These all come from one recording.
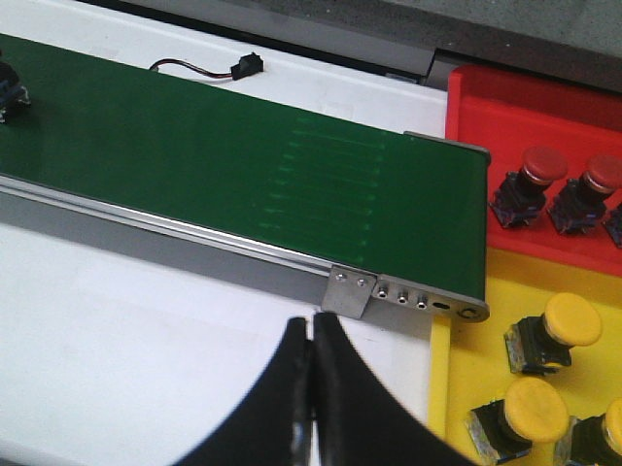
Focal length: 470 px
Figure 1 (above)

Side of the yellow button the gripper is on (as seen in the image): left
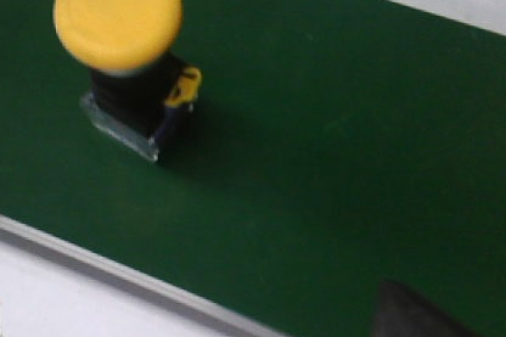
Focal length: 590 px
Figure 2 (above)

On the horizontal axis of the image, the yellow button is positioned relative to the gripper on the left.
